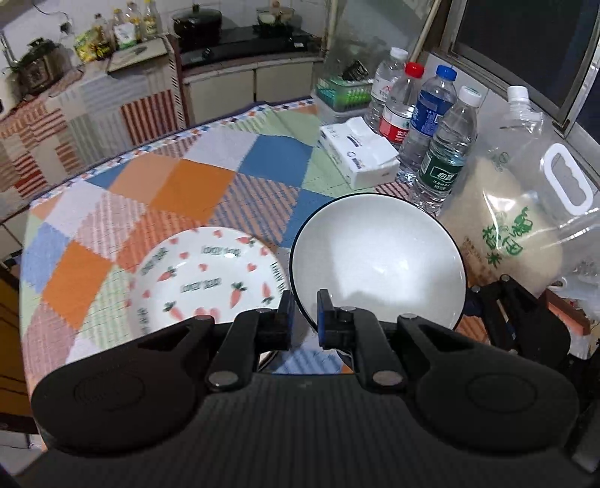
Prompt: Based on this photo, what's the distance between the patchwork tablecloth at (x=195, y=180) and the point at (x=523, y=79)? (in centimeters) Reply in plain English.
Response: I get 88.2 centimetres.

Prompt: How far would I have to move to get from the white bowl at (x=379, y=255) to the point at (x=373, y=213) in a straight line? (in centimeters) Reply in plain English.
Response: Estimated: 3.1 centimetres.

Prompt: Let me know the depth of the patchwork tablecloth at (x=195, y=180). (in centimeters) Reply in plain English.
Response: That's 46.1 centimetres.

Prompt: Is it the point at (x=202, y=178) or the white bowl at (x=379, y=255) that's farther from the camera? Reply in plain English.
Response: The farther one is the point at (x=202, y=178).

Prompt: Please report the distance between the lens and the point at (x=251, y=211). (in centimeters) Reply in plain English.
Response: It's about 43.0 centimetres away.

